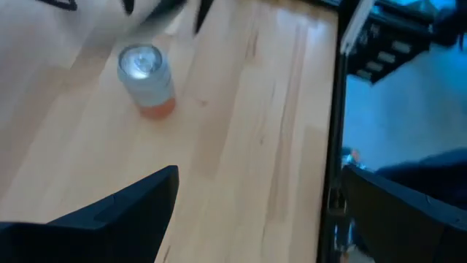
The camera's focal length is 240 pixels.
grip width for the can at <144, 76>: 0.061 m.
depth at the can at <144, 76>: 0.290 m.
